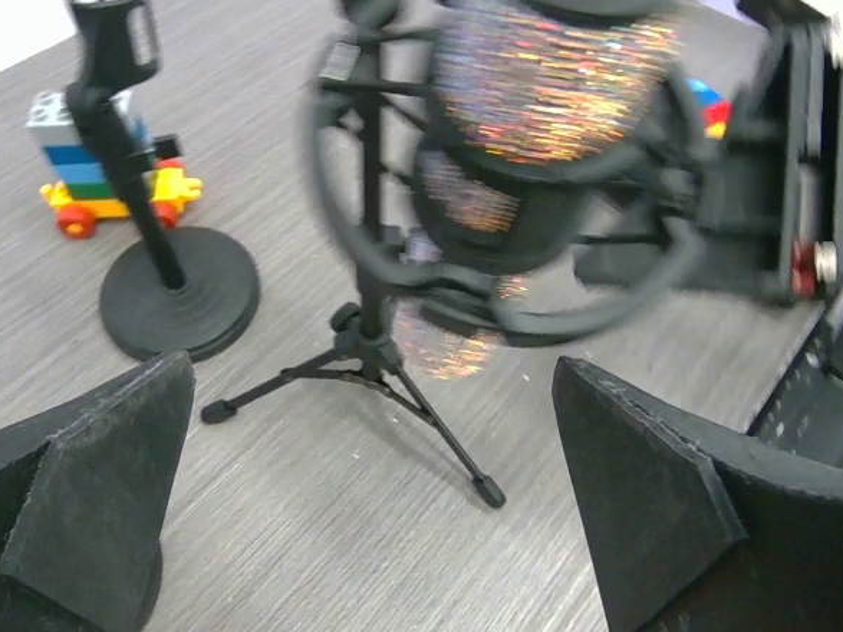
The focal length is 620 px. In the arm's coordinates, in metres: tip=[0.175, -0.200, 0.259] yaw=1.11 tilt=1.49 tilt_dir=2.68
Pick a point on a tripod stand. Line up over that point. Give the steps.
Tripod stand: pixel (362, 344)
Where the gripper would land: (372, 576)
Offset right in the image: about -0.005 m
Offset up in the image: about 0.112 m
Image right, in the arm's axes = (cos(yaw), sin(yaw)) = (cos(1.11), sin(1.11)) = (0.445, 0.896)
Image up, in the arm's axes = (-sin(yaw), cos(yaw)) = (-0.896, 0.445)
Move = offset right * image right + offset up * image up = -0.005 * (0.445, 0.896) + 0.112 * (-0.896, 0.445) = (-0.103, 0.045) m
Target = tip + move = (0.175, -0.200) + (-0.103, 0.045) = (0.072, -0.155) m
Distance to move = sqrt((-0.103)^2 + 0.045^2) = 0.112 m
Already lined up (within 0.02 m)? 0.112 >= 0.02, so no
